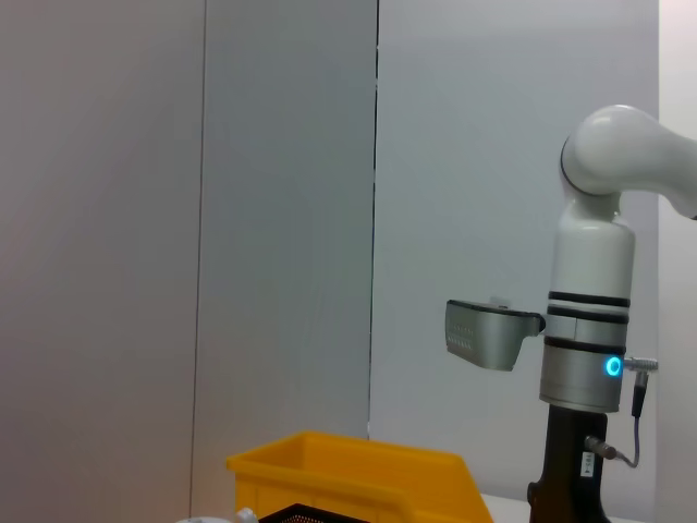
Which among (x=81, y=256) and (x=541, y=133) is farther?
(x=541, y=133)

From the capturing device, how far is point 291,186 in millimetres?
822

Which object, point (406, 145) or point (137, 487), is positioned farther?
point (406, 145)

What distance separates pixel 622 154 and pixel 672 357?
0.868 metres

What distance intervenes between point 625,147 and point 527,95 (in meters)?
0.491

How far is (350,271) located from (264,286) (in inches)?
8.60

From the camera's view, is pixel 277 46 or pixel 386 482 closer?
pixel 386 482

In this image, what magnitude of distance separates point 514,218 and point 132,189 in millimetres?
559

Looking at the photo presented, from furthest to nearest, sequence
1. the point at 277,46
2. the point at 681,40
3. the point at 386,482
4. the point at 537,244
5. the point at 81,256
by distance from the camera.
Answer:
the point at 681,40
the point at 537,244
the point at 277,46
the point at 386,482
the point at 81,256

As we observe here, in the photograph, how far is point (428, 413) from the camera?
3.228ft

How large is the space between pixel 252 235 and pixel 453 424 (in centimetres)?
43.4

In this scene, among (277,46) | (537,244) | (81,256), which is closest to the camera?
(81,256)

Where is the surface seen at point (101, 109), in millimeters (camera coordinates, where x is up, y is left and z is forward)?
(130, 200, 560)

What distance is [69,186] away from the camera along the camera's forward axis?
53.4 centimetres

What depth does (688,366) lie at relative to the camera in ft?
3.972

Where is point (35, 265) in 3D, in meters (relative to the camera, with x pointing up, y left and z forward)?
(-0.001, 0.232, 0.509)

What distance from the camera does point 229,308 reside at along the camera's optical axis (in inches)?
28.18

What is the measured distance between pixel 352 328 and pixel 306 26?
0.419 metres

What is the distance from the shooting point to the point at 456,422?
3.173 ft

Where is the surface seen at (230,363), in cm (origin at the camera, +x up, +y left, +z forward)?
(-10.7, 12.0, 71.9)

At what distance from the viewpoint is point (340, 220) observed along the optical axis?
3.072 ft

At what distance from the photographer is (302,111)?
844mm

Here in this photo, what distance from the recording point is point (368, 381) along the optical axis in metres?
1.018
